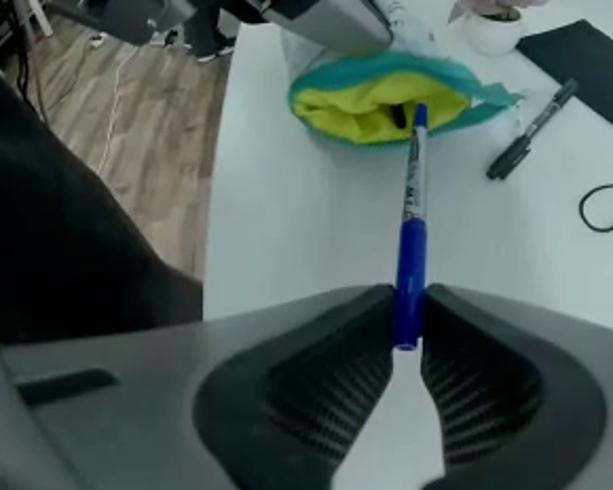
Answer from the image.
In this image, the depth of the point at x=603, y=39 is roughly 8.2 inches.
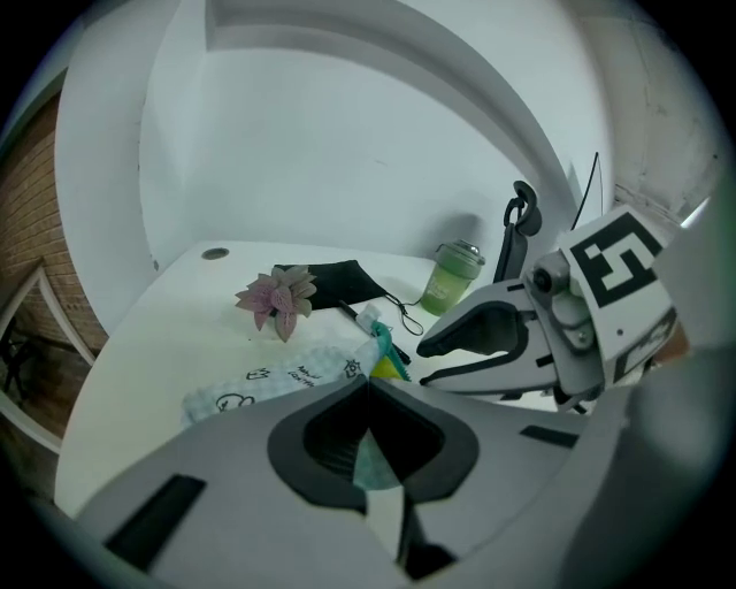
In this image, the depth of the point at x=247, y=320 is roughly 8.6 inches.
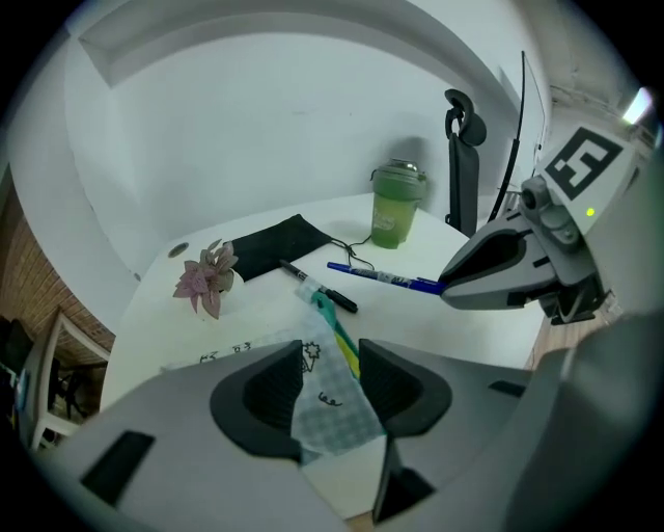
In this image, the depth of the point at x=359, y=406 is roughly 3.3 inches.
